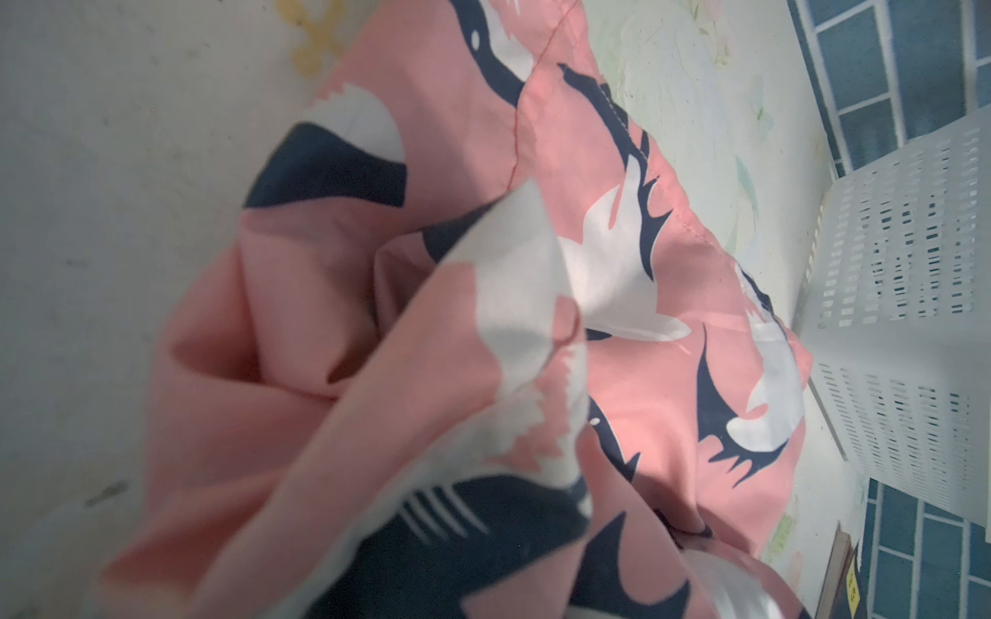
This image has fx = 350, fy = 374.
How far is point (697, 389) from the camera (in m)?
0.161
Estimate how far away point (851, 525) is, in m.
0.460
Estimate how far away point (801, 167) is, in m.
0.314
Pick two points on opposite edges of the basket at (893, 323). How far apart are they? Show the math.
Real span ≈ 31.6 cm
Opposite edges: (893, 152), (893, 486)
Span in pixels = 486 - 152 = 334 px
